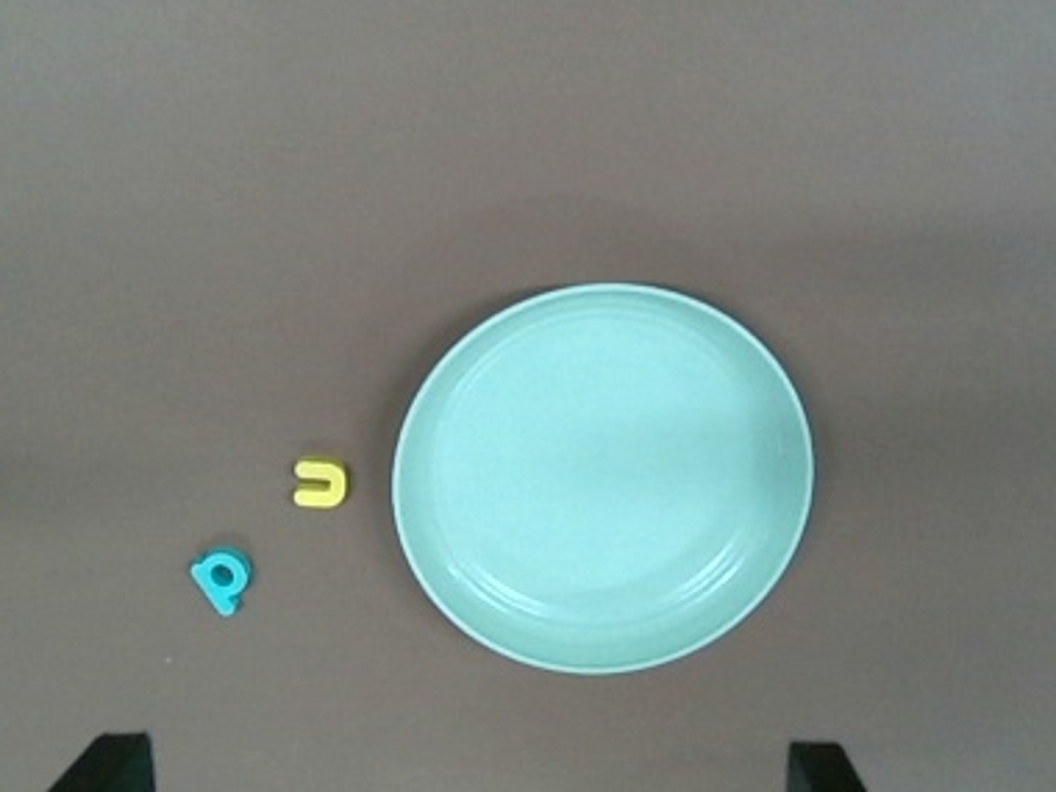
Prompt: Hey, how wide's the round mint-green plate in mm? No need to be exact. Say it as you would aloud.
Response: One hundred ninety-six millimetres

